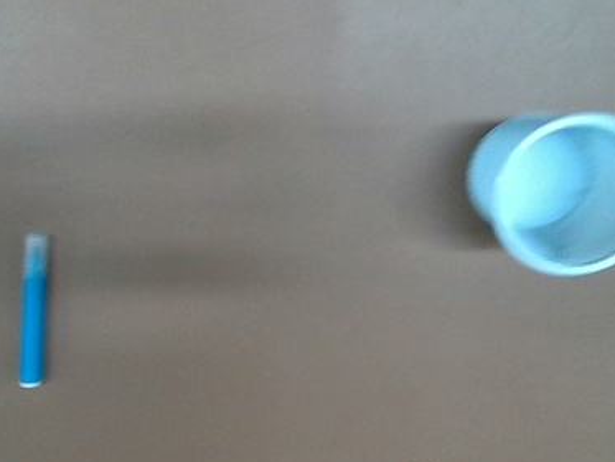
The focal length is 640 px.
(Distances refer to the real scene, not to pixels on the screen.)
The Euclidean distance from point (322, 157) to point (441, 443) measures 247 millimetres.
Straight-line distance, point (403, 33) to point (307, 249): 165 millimetres.
The distance from the camera to point (403, 33) comes out to 436 millimetres.
From where the picture was taken, point (393, 414) is about 509 millimetres away.
Relative to the camera, point (307, 249) sits at a depth of 478 millimetres.
